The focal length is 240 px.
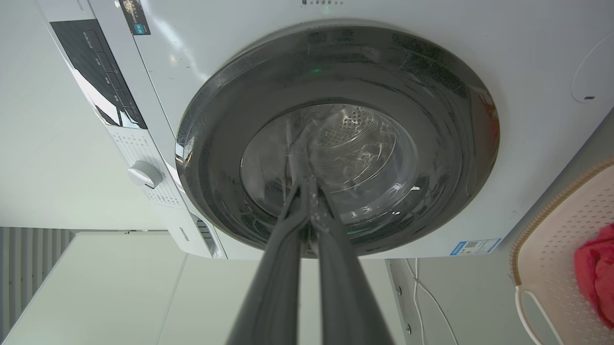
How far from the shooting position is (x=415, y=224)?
0.466 m

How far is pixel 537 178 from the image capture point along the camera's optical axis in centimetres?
45.5

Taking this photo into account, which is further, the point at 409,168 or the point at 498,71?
the point at 409,168

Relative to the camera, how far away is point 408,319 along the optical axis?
4.020 ft

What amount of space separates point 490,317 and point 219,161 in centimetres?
85.6

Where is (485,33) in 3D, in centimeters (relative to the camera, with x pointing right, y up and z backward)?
(22.6, 17.4, -28.5)

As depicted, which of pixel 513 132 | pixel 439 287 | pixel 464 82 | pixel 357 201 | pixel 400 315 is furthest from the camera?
pixel 400 315

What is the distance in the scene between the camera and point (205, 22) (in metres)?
0.265

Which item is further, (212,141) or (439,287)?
(439,287)

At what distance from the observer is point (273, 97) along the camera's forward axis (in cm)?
27.8

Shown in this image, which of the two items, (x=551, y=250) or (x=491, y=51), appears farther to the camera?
(x=551, y=250)

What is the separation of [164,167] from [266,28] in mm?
313

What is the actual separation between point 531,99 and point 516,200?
251 mm

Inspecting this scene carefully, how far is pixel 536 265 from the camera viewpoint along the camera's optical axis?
0.420 metres

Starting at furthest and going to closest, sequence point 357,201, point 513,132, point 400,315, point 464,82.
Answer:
1. point 400,315
2. point 357,201
3. point 513,132
4. point 464,82

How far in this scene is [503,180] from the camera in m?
0.453

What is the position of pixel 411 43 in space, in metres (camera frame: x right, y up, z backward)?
(0.114, 0.137, -0.247)

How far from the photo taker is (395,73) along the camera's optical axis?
10.11 inches

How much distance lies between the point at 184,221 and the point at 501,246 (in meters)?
0.807

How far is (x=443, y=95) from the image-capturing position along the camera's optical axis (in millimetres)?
275

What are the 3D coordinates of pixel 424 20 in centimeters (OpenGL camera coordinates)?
(14.1, 17.9, -27.1)

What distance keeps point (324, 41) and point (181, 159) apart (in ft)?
0.823

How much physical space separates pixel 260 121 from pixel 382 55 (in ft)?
0.533
